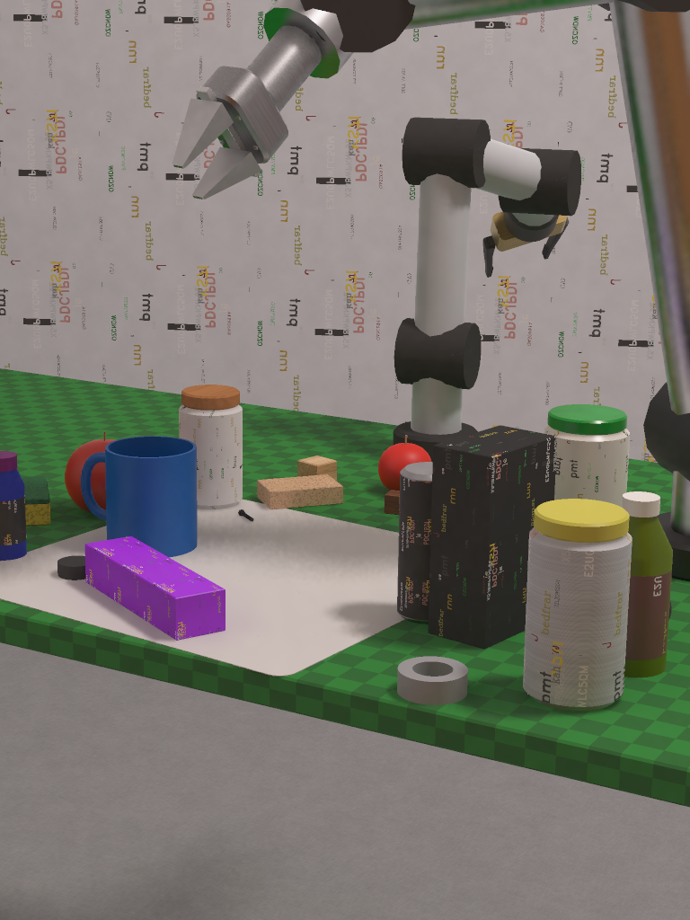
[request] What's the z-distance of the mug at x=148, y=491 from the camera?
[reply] 5.5 feet
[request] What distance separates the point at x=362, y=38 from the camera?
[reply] 5.1 feet
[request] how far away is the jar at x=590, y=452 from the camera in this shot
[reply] 5.9 feet
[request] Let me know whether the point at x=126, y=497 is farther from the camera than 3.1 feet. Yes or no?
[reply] yes
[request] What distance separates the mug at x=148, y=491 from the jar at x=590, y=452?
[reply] 1.5 feet
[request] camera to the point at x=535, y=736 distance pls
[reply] 4.3 feet
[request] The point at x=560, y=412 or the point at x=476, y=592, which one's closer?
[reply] the point at x=476, y=592
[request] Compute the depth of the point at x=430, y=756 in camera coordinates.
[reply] 11.6 feet
